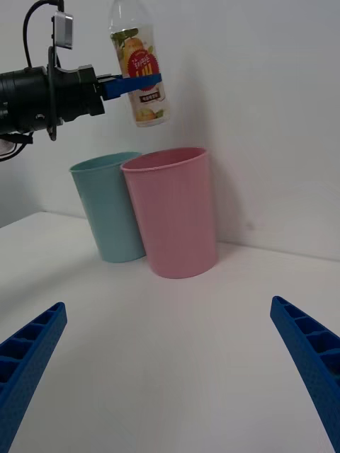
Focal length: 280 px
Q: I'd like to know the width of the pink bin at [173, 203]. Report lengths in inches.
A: Probably around 5 in.
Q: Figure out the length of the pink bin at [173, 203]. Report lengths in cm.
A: 27 cm.
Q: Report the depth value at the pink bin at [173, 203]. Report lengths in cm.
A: 46 cm or so.
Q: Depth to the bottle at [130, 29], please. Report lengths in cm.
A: Around 37 cm.
